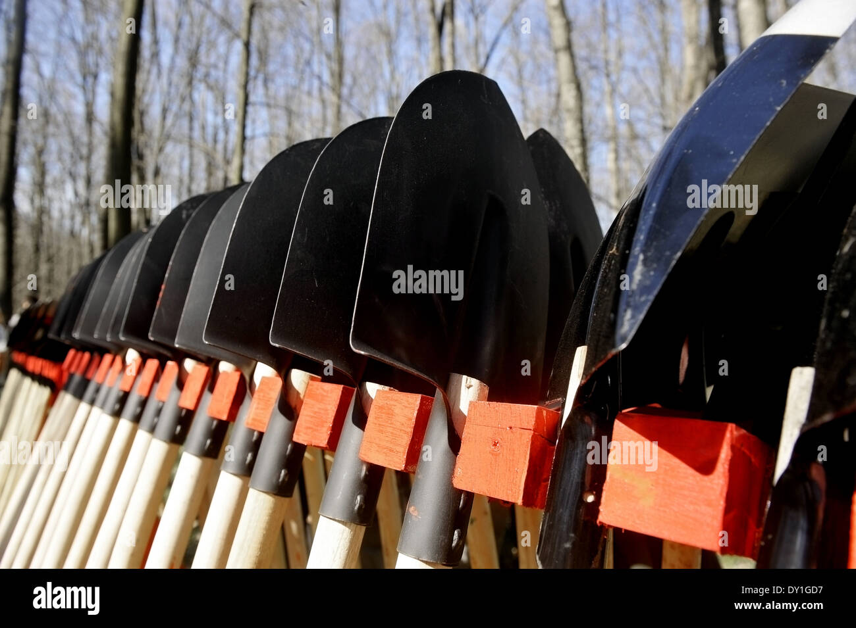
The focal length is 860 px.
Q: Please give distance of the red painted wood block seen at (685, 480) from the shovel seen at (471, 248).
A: 11.9 in
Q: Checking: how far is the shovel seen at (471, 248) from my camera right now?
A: 30.0 in
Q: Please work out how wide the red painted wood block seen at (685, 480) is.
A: 3.1 in
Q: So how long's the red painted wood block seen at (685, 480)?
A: 4.5 in
